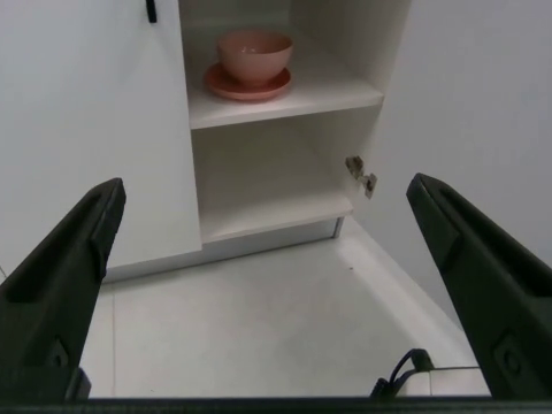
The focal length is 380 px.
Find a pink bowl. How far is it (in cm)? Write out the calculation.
Pixel: (262, 64)
Edges: (219, 58), (289, 58)
Apparent size = 289 − 219 = 70 px
True size ≈ 12.8 cm
Distance from the camera = focal length × true size / apparent size = 380 × 12.8 / 70 = 69.5 cm
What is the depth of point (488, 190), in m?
0.548
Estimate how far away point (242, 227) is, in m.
0.836
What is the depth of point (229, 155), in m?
0.985
